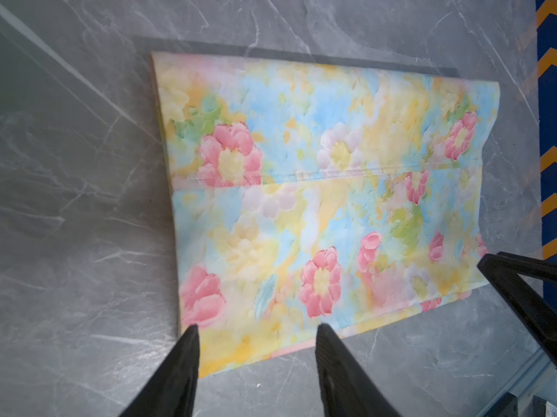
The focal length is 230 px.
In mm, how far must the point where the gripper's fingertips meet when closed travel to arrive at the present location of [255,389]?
125

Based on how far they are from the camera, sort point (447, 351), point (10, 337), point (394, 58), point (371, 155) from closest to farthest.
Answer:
point (10, 337) < point (371, 155) < point (394, 58) < point (447, 351)

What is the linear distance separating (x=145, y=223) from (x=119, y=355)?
0.078 metres

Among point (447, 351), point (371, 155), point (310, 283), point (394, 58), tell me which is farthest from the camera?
point (447, 351)

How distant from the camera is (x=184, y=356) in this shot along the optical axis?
0.238 ft

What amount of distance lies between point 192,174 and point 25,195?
0.087 meters

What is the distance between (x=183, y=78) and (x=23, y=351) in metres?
0.166

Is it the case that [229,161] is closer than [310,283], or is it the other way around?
[229,161]

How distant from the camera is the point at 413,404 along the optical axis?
291mm

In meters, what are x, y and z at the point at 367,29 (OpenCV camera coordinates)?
(0.084, -0.162, 0.231)

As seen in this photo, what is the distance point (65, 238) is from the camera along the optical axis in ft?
0.403

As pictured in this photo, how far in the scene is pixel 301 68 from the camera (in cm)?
16.2

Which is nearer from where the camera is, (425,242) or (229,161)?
(229,161)

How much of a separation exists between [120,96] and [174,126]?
40 mm

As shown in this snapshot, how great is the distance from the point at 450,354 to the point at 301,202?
0.315 metres

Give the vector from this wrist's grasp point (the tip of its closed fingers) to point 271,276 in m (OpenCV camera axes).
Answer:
(0.003, -0.005, 0.071)

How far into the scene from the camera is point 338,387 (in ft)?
0.256

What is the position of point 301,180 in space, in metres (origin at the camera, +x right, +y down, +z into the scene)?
(0.016, -0.019, 0.170)

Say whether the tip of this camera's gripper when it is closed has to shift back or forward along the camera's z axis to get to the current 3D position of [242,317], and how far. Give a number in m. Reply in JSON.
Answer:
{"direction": "forward", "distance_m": 0.062}

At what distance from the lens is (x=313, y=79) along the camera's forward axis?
165 millimetres

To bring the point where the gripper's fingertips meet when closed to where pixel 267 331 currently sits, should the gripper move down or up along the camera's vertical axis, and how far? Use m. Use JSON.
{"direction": "down", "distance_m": 0.031}

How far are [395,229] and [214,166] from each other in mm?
179

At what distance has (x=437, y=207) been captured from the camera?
0.862ft

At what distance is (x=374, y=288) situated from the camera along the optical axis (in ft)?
0.729

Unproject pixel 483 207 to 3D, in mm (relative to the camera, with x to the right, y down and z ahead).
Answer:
(286, -2, 355)

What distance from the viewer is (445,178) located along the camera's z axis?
0.263 m
